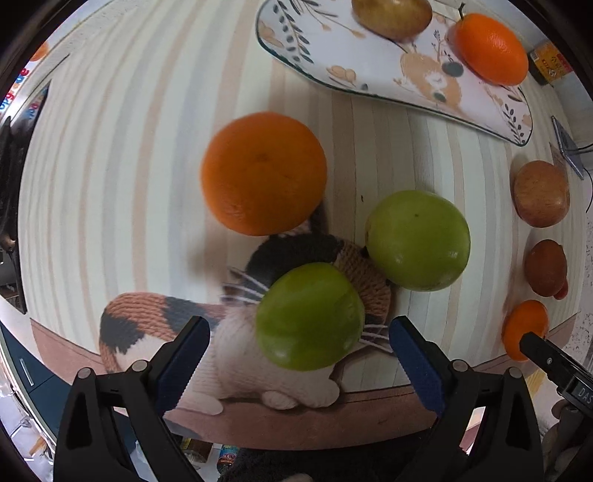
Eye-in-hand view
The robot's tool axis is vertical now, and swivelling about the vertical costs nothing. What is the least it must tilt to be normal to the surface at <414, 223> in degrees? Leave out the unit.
30
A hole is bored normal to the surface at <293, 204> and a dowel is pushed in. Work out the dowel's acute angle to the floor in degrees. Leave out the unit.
46
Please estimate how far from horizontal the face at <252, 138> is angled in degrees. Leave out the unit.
14
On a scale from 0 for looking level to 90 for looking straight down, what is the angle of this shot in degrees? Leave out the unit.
88
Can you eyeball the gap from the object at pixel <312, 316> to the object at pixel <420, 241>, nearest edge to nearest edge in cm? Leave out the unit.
1.7
